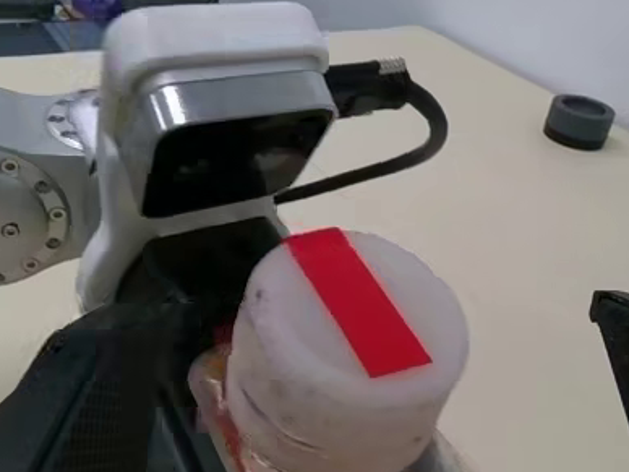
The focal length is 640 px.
how much deeper in the frame is the surface at (391, 68) than the surface at (347, 315)
A rough figure will do. Use a full sentence.
With the surface at (347, 315) set to zero depth, the surface at (391, 68) sits at 6 cm.
Judge whether the surface at (167, 258) lies more than 31 cm away from the camera.
No
What is the depth value of the surface at (239, 15)? A rough figure will do. Use a full sentence.
The distance between the lens and the surface at (239, 15) is 14 cm.
How far back from the lens is the surface at (46, 435)? A rough figure will do. Use a full sentence.
From the viewpoint of this photo, the surface at (46, 435) is 6 cm away.
Using depth, how far is the surface at (239, 15) from the surface at (325, 443)? A rough figure will do. Use a full sentence.
As the crow flies, the surface at (239, 15) to the surface at (325, 443) is 9 cm.
